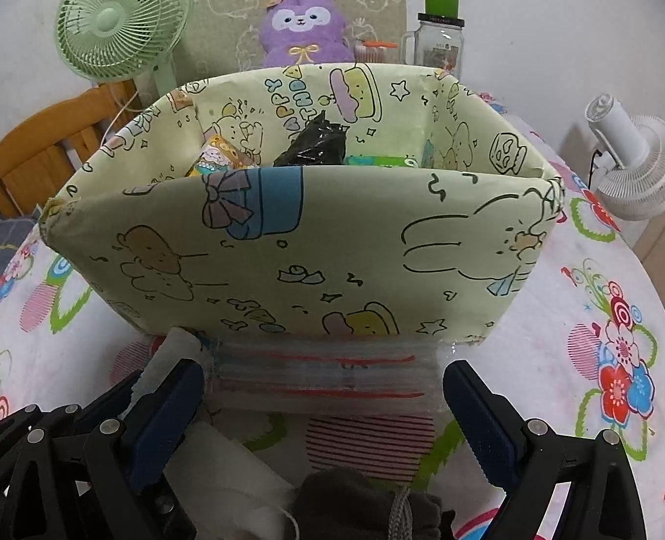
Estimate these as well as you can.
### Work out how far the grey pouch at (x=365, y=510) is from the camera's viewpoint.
~7.3cm

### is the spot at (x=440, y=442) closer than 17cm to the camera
yep

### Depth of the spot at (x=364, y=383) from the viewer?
~12.9cm

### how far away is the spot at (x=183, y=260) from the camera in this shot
~8.8cm

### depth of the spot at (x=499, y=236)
~8.0cm

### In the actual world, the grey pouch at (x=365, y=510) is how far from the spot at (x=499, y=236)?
~9.5cm

